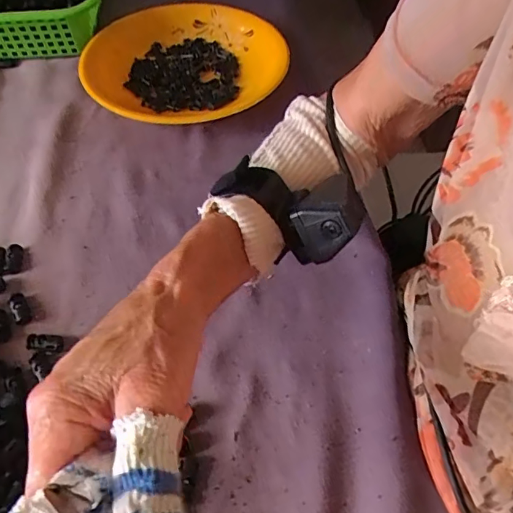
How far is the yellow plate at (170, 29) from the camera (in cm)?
57.9
